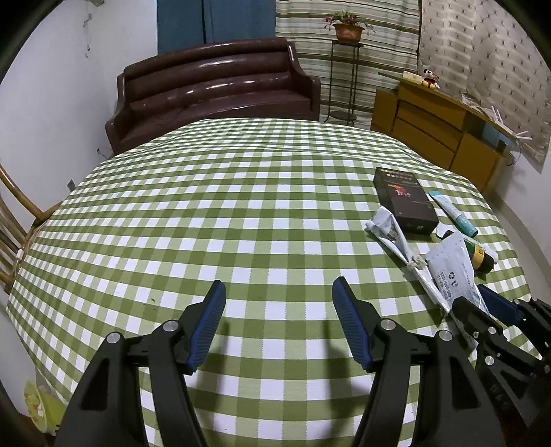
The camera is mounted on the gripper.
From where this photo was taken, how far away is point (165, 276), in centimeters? 15.3 centimeters.
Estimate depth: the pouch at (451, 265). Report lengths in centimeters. 12.6 centimeters from the camera.
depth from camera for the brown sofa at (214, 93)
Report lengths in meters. 1.502 meters or so.
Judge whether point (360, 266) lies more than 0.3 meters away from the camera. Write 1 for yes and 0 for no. 0
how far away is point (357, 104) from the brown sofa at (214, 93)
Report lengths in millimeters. That's roughly 1394 millimeters.
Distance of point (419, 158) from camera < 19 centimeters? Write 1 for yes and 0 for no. 0
